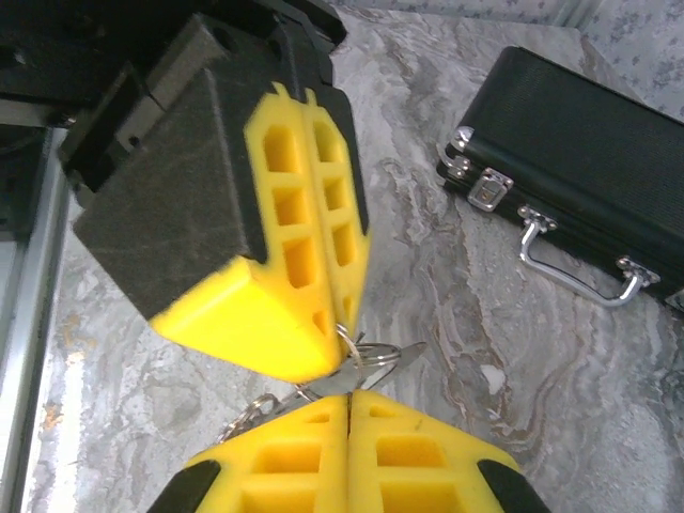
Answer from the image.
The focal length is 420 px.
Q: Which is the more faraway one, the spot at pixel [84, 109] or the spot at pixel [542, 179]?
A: The spot at pixel [542, 179] is the farther one.
